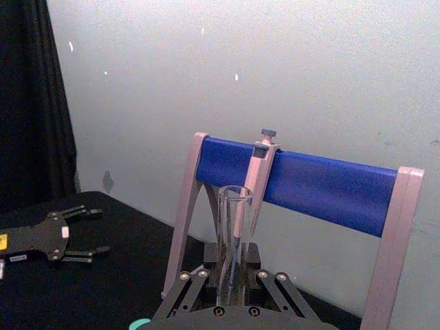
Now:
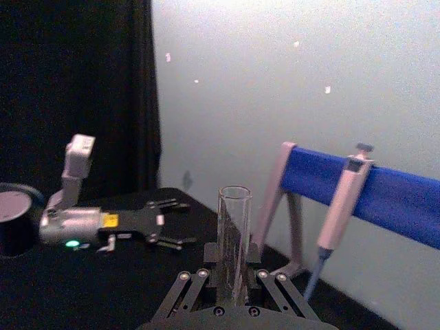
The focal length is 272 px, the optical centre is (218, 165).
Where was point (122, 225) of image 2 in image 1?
[14, 246]
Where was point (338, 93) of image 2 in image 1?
[245, 82]
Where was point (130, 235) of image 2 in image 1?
[25, 256]
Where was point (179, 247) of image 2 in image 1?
[90, 260]
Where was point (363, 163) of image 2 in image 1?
[268, 148]
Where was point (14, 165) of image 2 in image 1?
out of view
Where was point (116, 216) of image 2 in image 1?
[5, 236]
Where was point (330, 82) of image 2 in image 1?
[238, 70]
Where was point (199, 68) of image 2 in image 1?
[106, 58]
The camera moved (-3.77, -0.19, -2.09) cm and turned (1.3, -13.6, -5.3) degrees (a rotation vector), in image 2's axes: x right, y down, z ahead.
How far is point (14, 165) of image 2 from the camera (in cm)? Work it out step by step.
Match in image 1: out of view, so can't triangulate
Depth by eye ≈ 83.7 cm
